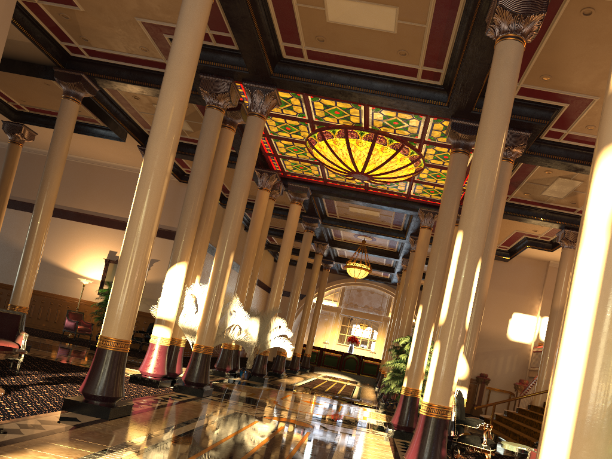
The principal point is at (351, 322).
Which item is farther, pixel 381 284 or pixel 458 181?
pixel 381 284

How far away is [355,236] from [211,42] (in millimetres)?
13060

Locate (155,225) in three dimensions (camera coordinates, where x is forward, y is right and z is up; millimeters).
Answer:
(6336, -2356, 1184)

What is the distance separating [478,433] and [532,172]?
6.42 meters

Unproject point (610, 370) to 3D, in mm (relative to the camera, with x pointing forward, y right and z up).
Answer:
(1893, 963, -175)

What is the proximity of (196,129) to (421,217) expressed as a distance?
6.67 metres

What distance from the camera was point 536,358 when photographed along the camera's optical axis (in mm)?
19182

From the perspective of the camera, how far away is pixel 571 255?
47.5 feet

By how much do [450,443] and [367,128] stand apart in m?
6.84

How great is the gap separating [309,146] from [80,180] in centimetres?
1058

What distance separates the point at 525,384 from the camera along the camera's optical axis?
15.9 meters

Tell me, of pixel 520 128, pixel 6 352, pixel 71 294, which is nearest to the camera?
pixel 6 352

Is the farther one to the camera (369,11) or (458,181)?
(458,181)

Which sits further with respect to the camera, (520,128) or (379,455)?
(520,128)

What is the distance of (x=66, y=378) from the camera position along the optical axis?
8.49 meters

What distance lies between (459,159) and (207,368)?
19.7 ft

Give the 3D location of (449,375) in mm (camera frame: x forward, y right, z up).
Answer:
(5947, 1179, -613)

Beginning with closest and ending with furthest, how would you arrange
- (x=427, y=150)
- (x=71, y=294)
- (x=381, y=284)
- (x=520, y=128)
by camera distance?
(x=520, y=128) → (x=427, y=150) → (x=71, y=294) → (x=381, y=284)

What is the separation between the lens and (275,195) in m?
15.5

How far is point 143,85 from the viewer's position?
1084 cm

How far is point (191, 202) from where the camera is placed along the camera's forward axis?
9.74 metres

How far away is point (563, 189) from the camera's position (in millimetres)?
12516

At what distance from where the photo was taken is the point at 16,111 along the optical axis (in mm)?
14736
